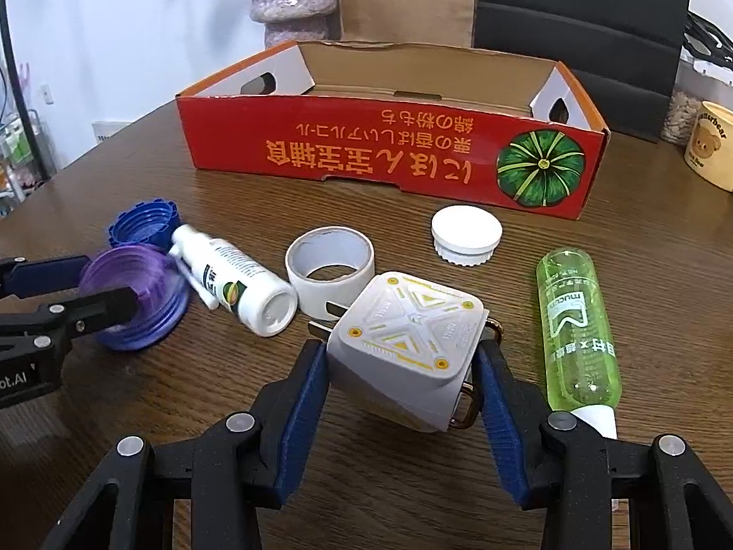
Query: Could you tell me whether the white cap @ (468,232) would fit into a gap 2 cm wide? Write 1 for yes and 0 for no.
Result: 0
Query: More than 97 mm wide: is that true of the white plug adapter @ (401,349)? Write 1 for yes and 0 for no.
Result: 0
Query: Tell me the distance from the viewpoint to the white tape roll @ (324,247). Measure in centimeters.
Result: 20 cm
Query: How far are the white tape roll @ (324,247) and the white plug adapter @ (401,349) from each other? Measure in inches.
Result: 4 in
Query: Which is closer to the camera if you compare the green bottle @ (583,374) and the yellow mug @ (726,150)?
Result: the green bottle
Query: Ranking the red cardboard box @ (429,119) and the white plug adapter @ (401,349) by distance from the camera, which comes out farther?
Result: the red cardboard box
